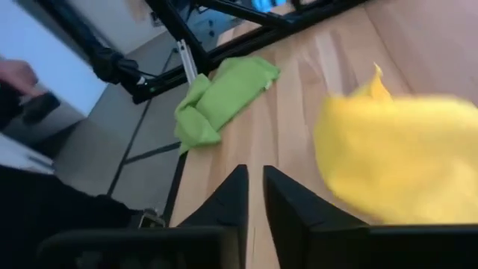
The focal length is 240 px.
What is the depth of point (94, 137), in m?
2.974
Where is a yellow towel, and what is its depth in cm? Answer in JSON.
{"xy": [397, 164], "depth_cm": 25.4}
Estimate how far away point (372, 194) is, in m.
0.263
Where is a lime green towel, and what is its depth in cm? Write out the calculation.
Location: (218, 97)
Edges: (180, 140), (255, 56)
Apparent size = sqrt((255 - 180)**2 + (140 - 56)**2) = 113 px
Actual size ~ 24.1 cm
Distance = focal length * actual size / apparent size = 240 * 24.1 / 113 = 51.2 cm
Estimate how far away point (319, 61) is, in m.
0.444
